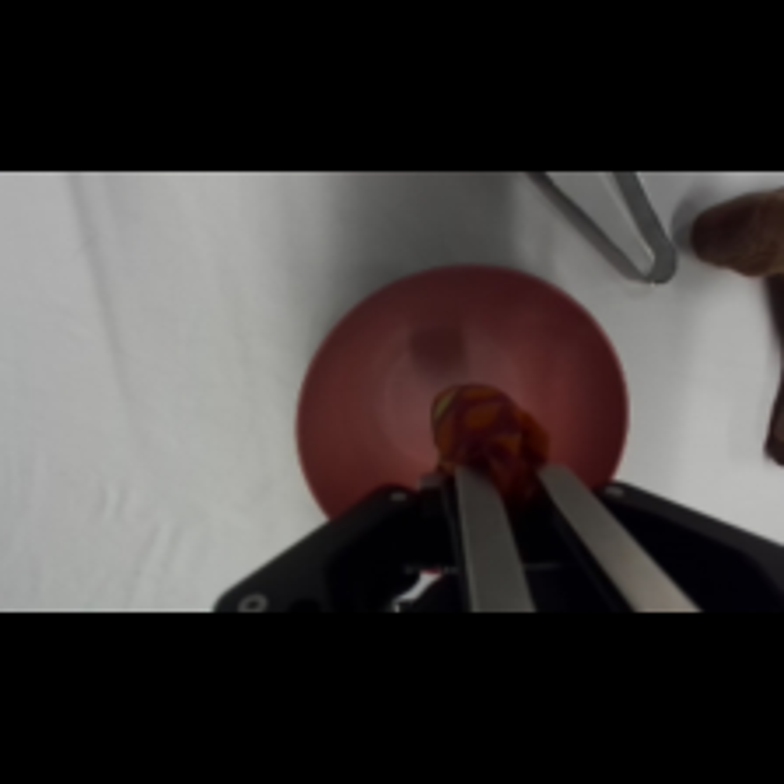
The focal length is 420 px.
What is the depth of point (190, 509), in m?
0.302
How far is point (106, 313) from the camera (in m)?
0.261
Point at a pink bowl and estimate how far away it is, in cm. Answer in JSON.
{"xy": [390, 390], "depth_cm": 27.4}
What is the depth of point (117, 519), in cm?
30.3
